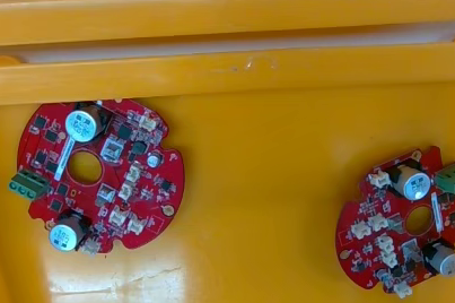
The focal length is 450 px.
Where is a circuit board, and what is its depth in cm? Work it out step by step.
Location: (385, 213)
Endpoints: (352, 281), (436, 180)
Apparent span = sqrt((436 - 352)^2 + (281 - 180)^2) = 131 px
Physical span ≈ 7.7 cm
Distance = focal length * physical span / apparent span = 450 * 7.7 / 131 = 26.5 cm
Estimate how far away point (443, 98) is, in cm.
24.1
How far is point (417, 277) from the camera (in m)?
0.28
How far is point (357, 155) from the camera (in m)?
0.25
